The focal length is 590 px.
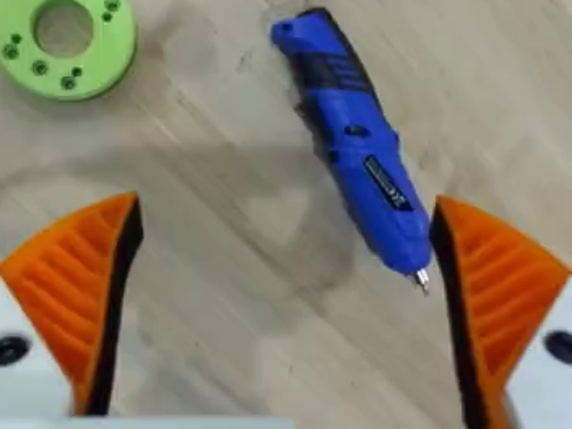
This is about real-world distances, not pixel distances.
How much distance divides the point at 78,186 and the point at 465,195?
301 mm

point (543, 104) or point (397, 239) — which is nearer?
point (397, 239)

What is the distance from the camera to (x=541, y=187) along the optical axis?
0.509m

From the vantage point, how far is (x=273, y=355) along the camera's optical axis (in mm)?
459

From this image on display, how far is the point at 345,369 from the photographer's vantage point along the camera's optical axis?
1.568ft

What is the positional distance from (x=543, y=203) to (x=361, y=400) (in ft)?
0.743

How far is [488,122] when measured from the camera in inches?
19.14

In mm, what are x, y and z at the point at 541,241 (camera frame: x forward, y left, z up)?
(518, -220, -23)

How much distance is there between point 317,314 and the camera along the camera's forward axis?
0.465 meters

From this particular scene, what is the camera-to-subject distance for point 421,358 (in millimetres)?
497

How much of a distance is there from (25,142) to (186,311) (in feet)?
0.530

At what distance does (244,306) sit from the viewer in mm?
447

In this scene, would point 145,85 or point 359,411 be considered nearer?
point 145,85

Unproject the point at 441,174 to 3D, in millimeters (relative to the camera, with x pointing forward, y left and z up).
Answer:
(480, -125, 32)

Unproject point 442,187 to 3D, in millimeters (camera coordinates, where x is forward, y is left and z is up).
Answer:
(482, -126, 22)

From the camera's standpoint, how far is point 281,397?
465 mm

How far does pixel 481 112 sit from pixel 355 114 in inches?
5.76

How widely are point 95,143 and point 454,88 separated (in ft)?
0.915

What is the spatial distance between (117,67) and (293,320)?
0.225 metres

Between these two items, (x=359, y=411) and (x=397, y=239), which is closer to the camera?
(x=397, y=239)

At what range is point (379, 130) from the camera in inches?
15.55
